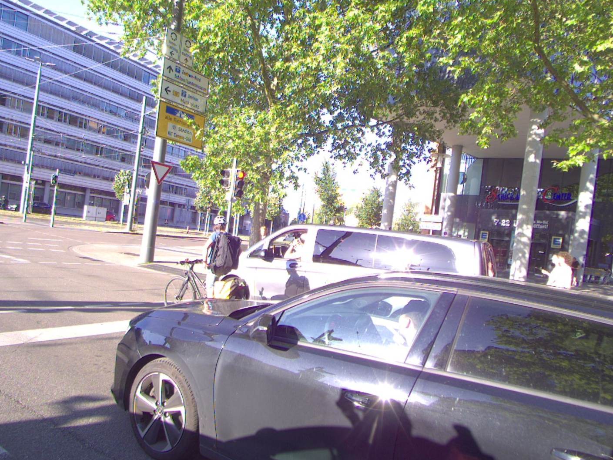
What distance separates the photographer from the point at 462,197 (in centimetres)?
3980

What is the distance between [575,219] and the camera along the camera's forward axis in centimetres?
3133

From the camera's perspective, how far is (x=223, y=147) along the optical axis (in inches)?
653

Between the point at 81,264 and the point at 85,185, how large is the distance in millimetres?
56721

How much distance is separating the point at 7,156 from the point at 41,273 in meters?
55.0

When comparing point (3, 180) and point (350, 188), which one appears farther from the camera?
point (3, 180)

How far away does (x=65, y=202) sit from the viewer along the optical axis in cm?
6109

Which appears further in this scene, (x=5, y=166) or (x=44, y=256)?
(x=5, y=166)

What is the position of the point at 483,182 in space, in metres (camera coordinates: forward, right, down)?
(39.01, 15.67, -4.01)

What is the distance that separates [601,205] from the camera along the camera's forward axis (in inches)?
1358

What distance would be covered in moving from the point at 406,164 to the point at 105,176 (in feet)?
188

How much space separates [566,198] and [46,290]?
112ft

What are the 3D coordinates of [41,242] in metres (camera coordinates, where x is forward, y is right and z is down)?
(17.70, -11.22, 0.49)

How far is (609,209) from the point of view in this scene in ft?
112

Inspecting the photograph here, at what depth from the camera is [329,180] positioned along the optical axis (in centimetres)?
3815

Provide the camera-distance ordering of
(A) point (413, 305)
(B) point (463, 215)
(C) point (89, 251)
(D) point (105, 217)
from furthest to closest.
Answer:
(D) point (105, 217) > (B) point (463, 215) > (C) point (89, 251) > (A) point (413, 305)

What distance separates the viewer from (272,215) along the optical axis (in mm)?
50051

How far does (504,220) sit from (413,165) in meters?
15.5

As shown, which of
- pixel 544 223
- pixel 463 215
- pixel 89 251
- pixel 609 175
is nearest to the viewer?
pixel 89 251

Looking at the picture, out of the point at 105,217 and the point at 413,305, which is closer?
the point at 413,305

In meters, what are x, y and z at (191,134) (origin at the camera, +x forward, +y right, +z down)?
(15.32, -4.14, -3.30)

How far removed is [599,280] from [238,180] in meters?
32.9

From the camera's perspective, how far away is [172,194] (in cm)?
7691
